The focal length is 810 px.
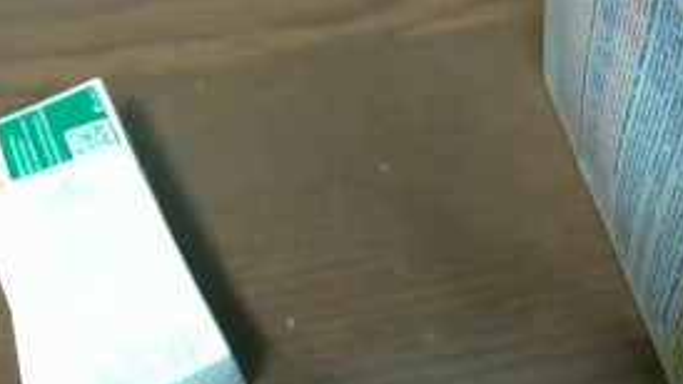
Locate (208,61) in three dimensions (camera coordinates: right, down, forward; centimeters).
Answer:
(-4.9, -4.9, 31.1)

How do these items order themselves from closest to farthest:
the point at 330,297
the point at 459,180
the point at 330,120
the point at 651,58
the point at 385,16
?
1. the point at 651,58
2. the point at 330,297
3. the point at 459,180
4. the point at 330,120
5. the point at 385,16

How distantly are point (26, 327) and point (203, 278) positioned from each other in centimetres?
5.4

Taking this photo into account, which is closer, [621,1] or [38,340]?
[621,1]

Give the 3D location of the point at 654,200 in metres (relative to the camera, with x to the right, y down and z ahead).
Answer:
(0.076, 0.002, 0.192)

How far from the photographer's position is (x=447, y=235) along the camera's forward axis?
9.74 inches

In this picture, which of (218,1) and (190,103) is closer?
(190,103)

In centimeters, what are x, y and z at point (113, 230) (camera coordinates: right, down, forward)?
(-6.4, 1.1, 23.1)

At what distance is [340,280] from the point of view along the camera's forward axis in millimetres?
242

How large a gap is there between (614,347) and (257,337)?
10.1cm

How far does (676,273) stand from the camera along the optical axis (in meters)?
0.185

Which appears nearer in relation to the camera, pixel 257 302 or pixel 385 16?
pixel 257 302

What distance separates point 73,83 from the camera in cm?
31.2

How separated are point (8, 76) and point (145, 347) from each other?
160mm

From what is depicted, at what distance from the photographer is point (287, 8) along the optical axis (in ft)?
1.066

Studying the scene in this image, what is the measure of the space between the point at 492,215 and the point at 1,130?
15.6cm

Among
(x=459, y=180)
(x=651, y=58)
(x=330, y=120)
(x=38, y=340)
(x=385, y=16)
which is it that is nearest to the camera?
(x=651, y=58)

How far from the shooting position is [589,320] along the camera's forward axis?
0.223 m

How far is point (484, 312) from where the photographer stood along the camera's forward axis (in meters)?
0.229

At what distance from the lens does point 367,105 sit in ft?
0.939

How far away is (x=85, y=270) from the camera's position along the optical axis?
223mm

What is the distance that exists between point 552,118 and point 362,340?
0.338ft

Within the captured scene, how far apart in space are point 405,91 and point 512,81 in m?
0.038
